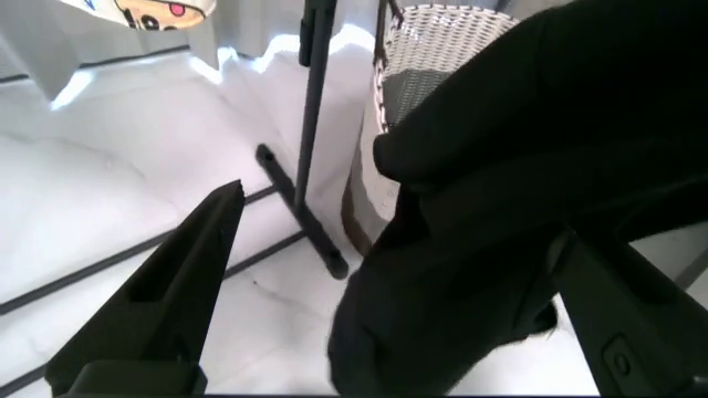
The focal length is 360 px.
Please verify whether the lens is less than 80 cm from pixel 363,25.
no
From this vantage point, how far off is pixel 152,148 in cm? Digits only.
89
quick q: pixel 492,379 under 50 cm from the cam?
no
